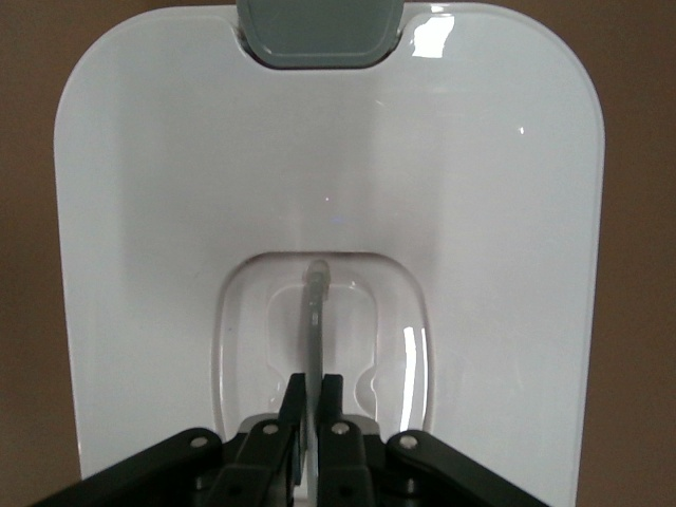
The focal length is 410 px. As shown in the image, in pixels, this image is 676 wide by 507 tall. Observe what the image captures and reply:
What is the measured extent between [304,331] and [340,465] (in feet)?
0.277

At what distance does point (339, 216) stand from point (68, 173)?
4.56 inches

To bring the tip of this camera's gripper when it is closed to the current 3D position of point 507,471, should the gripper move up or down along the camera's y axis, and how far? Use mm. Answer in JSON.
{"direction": "down", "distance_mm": 34}

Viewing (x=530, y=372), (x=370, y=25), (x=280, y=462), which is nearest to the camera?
(x=280, y=462)

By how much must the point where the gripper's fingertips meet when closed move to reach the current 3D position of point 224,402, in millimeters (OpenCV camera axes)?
(-42, 3, 19)

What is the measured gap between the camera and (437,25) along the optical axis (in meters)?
0.155

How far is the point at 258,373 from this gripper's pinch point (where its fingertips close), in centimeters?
3.3

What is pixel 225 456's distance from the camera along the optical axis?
0.111m

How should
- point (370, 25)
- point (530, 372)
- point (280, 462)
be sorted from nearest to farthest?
point (280, 462)
point (370, 25)
point (530, 372)

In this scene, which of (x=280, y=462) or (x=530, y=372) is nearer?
(x=280, y=462)

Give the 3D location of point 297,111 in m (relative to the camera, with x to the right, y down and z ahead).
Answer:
(-0.017, -0.058, 0.161)

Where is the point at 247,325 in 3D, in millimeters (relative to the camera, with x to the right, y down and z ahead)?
(-41, 30, 179)

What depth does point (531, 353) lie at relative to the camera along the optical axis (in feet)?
0.566

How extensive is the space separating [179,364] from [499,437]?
0.474 feet

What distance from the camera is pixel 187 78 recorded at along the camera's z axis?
0.162 m

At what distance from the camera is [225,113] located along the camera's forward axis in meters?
0.163

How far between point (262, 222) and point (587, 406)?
29.3cm

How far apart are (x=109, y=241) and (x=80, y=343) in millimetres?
49

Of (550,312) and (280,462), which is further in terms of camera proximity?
(550,312)

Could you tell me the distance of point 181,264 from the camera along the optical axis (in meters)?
0.175

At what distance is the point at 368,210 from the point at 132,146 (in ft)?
0.330

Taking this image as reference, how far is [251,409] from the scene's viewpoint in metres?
0.184

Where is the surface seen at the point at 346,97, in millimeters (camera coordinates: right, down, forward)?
(2, -63, 160)

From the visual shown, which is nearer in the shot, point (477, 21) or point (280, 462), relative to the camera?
point (280, 462)

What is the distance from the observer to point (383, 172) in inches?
6.48

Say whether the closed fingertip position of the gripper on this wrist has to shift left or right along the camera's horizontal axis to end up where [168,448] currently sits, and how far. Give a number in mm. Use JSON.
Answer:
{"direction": "left", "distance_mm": 36}

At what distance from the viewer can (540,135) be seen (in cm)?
16.0
